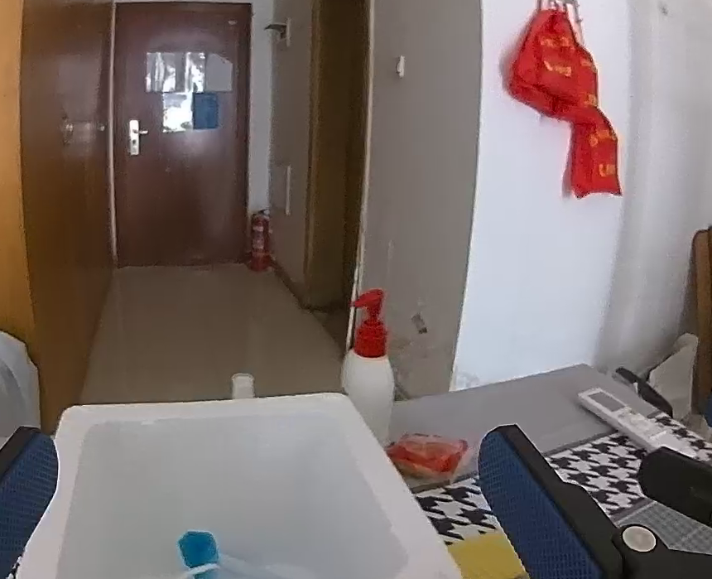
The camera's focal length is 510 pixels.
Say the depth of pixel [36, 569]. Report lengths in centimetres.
Approx. 15.0 centimetres.

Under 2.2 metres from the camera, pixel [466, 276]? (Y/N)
Y.

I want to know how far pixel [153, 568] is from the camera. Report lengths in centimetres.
Approx. 29.5 centimetres.

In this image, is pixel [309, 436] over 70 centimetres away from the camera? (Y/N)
N.

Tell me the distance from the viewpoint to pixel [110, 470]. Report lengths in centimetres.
Approx. 26.3 centimetres.

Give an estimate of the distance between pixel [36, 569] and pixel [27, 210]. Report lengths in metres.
Approx. 1.302 metres.

